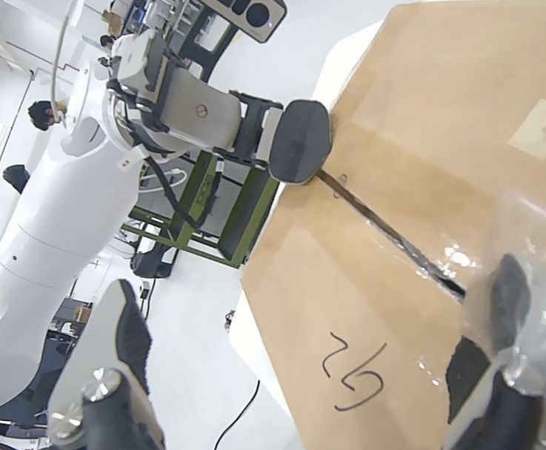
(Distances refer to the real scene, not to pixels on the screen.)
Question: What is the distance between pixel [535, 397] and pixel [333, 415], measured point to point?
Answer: 13 cm

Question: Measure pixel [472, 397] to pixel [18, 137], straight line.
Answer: 711 cm

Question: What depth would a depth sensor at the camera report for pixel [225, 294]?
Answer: 222 cm

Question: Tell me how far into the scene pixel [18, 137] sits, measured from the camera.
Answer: 579 cm

